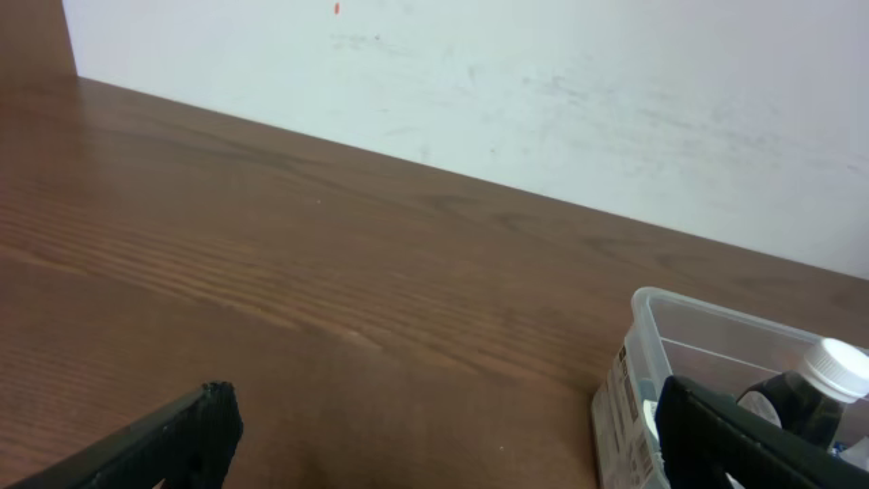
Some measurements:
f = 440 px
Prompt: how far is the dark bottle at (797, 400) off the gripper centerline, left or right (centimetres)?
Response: 20.5 centimetres to the right

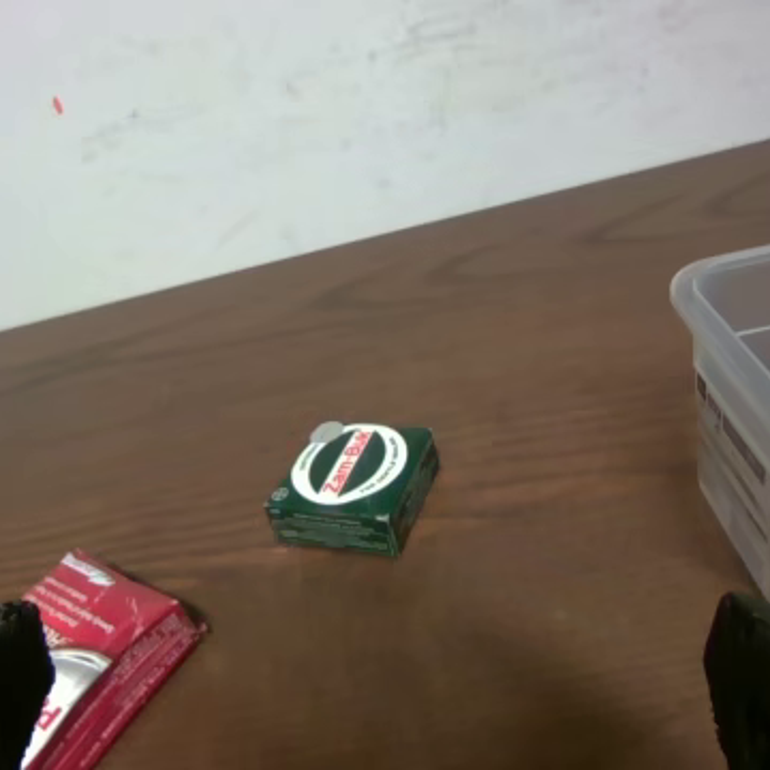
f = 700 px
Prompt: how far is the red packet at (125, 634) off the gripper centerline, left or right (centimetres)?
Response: 9.0 centimetres to the left

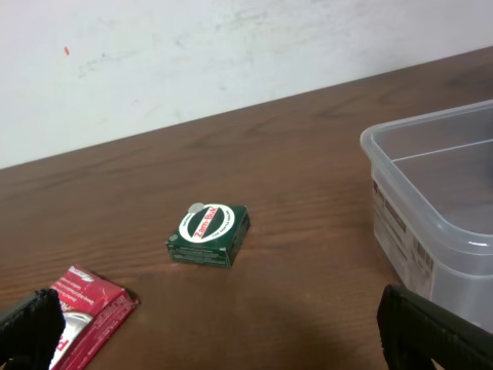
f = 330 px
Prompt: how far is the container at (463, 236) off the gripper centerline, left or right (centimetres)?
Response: 13.1 centimetres to the right

